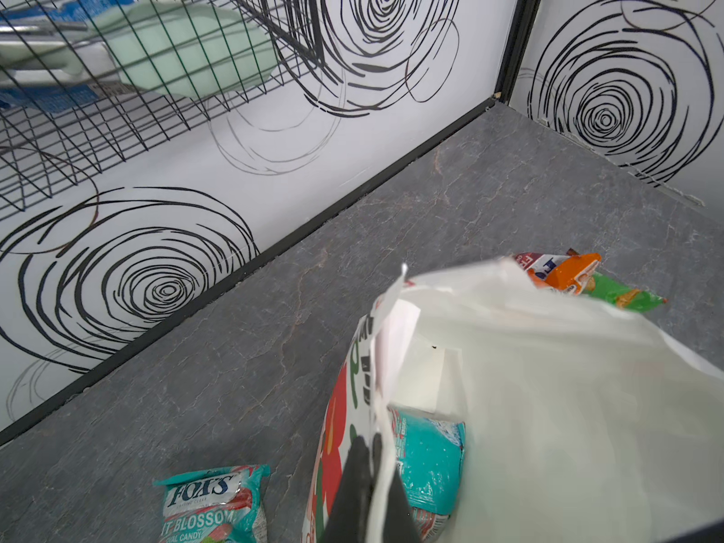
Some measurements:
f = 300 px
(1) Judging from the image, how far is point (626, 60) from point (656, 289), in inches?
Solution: 14.2 in
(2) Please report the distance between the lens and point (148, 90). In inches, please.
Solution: 6.4 in
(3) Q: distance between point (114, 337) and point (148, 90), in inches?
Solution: 17.4 in
